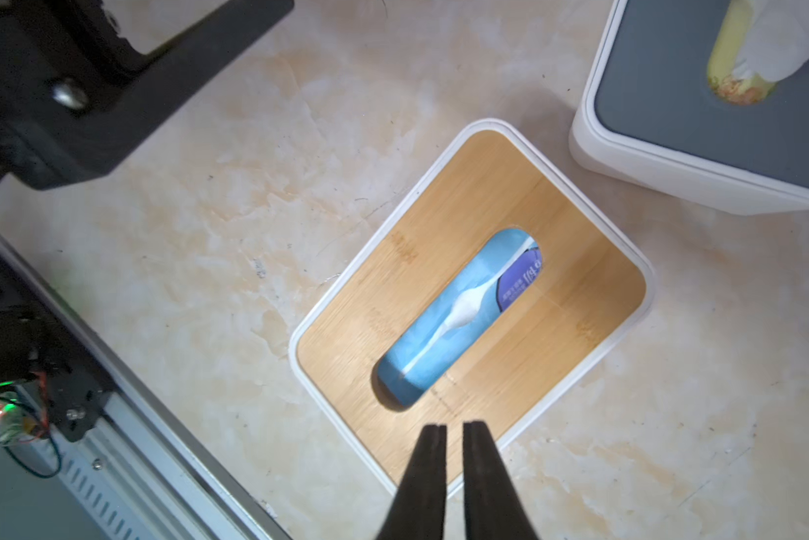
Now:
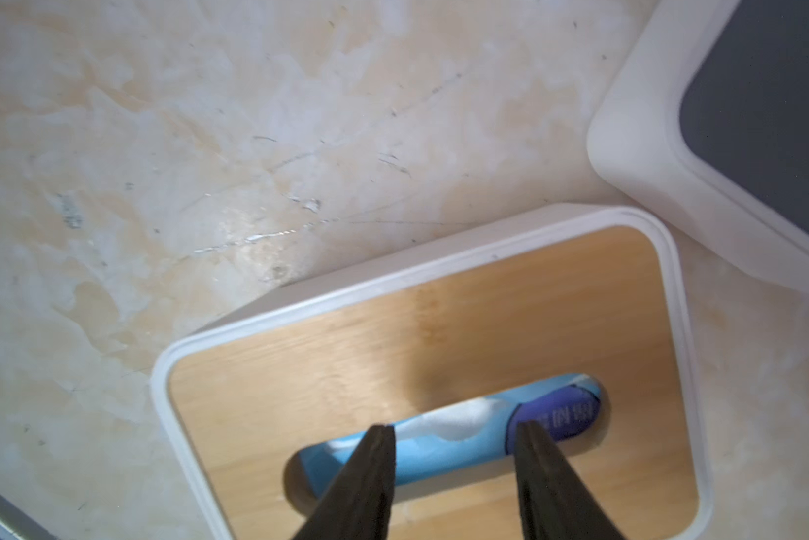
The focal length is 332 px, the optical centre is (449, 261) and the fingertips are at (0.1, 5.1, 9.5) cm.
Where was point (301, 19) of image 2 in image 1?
[375, 125]
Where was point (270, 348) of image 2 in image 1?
[336, 311]
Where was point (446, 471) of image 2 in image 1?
[470, 346]
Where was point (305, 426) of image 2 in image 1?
[370, 348]
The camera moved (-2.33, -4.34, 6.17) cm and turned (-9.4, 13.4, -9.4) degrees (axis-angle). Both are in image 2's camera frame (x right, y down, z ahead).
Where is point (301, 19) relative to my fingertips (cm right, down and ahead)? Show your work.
Match in image 1: (375, 125)
Lens distortion: small
With the camera's turn undone = (375, 125) rotated by (9.4, -13.4, 9.4) degrees = (309, 22)
Parallax in x = 309 − 301 = 8 px, too small to triangulate
Depth ≈ 14.8 cm
Right of the camera ≈ -6.6 cm
Down from the camera ≈ -10.0 cm
Offset = (right, down, depth) − fingertips = (-6.6, -10.0, 14.8) − (0.1, 5.1, 9.5) = (-6.7, -15.1, 5.3) cm
Would the fingertips close on that exact spot? no
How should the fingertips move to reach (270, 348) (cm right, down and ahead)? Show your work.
Match in image 1: (336, 311)
Lens distortion: small
With the camera's turn undone = (336, 311) rotated by (9.4, -13.4, 9.4) degrees = (238, 231)
Parallax in y = 231 − 348 = -117 px
Pixels from centre = 231 − 261 = -30 px
Depth = (focal length × move down − pixels from centre × move ahead) ÷ parallax = (332 × (-4.34) − (-30) × 6.17) ÷ (-117) = (-1440.88 − (-185.1)) ÷ (-117) = -1255.78 ÷ (-117) = 10.7 cm
Right of the camera = (x − centre x) × depth ÷ focal length = (270 − 449) × 10.7 ÷ 332 = -5.8 cm
Down from the camera = (y − centre y) × depth ÷ focal length = (348 − 261) × 10.7 ÷ 332 = 2.8 cm
Offset = (right, down, depth) − fingertips = (-5.8, 2.8, 10.7) − (0.1, 5.1, 9.5) = (-5.9, -2.3, 1.2) cm
Would the fingertips close on that exact spot? no
